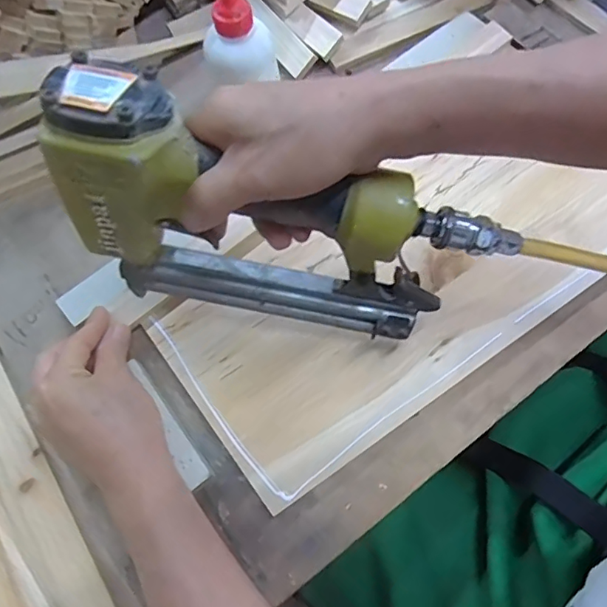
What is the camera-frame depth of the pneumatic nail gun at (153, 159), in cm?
31.2
